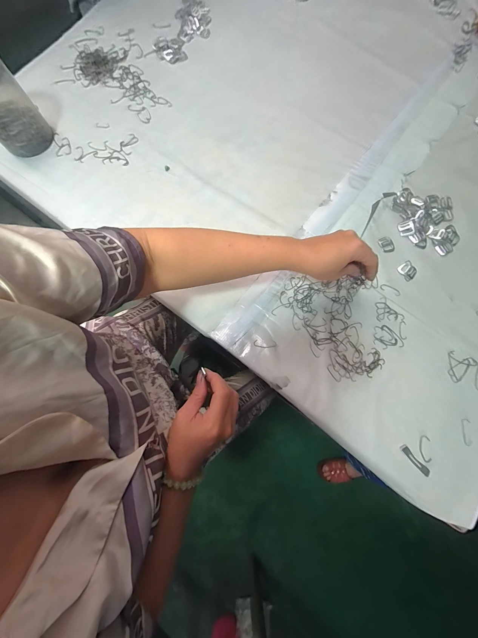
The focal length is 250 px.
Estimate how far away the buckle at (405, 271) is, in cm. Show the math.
Edge pixels: (401, 264), (413, 278)
Real size ≈ 3.6 cm
Apparent size = sqrt((413 - 401)^2 + (278 - 264)^2) = 18 px
Depth = focal length * real size / apparent size = 250 * 3.6 / 18 = 50.0 cm
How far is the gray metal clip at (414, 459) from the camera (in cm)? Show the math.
Edge pixels: (401, 445), (429, 475)
Real size ≈ 6.5 cm
Apparent size = sqrt((429 - 401)^2 + (475 - 445)^2) = 41 px
Depth = focal length * real size / apparent size = 250 * 6.5 / 41 = 39.6 cm
